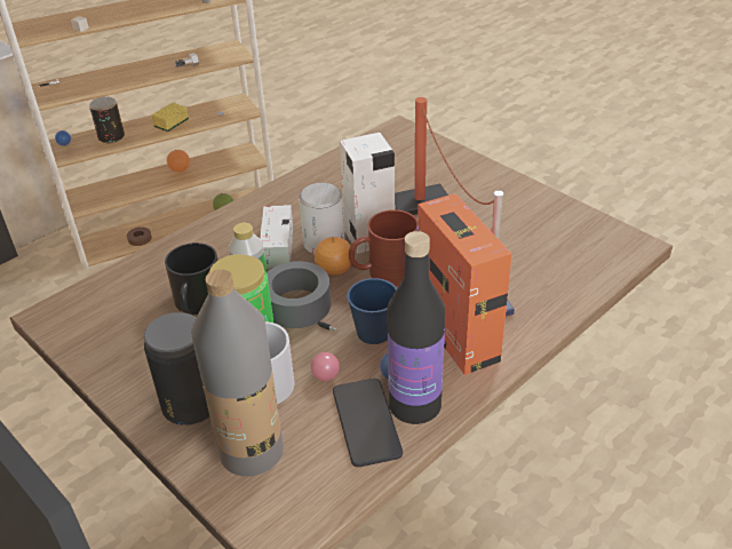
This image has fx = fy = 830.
Does the box at (x=277, y=235) sit beyond the 0.7 metres mark from the camera?
yes
Need the closer of the point at (x=583, y=435) and the cup at (x=371, y=300) to the camera.
the cup at (x=371, y=300)
What's the camera's distance to the mug at (x=190, y=285)?
about 1.33 metres
What distance is the point at (x=345, y=463) from the camera at?
about 1.13 metres
how far the cup at (x=371, y=300) from the box at (x=277, y=235)
about 0.23 metres
2 metres — is the point at (x=498, y=353) closer than that to the camera?
yes
Let me know the depth of the point at (x=73, y=309).
about 1.39 metres
The point at (x=301, y=368) is how far from the camera?
about 1.27 metres
